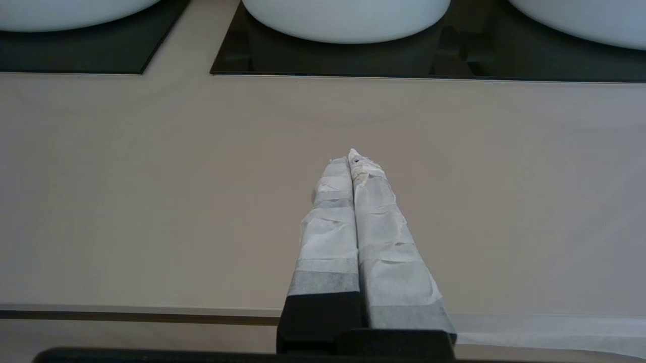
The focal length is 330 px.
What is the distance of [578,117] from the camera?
31.4 cm

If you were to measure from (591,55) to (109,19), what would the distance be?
61.5 cm

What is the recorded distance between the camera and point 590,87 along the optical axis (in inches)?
13.41

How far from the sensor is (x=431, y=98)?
0.333m

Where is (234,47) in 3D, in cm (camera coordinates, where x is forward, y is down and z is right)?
(39.5, -16.6, -11.0)

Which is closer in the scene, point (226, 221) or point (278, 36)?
point (226, 221)

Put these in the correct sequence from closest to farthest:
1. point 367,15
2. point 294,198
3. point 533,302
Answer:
point 533,302 → point 294,198 → point 367,15

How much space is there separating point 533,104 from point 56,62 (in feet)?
1.769

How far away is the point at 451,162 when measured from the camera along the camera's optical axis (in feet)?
0.925

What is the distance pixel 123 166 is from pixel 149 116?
0.065 m

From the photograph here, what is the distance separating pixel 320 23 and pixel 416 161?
0.702 feet

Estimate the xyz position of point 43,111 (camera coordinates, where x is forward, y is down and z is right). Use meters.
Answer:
(0.332, -0.074, -0.291)

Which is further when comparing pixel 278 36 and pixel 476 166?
pixel 278 36

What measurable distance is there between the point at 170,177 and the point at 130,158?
0.049 meters

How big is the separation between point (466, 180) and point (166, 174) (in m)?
0.255

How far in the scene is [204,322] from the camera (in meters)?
0.205

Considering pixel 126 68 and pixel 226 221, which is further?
pixel 126 68

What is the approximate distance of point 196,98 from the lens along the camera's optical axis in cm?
34.1

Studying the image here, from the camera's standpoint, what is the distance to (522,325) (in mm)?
201

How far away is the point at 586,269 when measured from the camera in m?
0.223

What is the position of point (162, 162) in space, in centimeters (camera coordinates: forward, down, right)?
(28.7, -1.8, -14.4)

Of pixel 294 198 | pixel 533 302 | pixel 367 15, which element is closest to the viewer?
pixel 533 302

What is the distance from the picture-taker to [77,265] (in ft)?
0.755
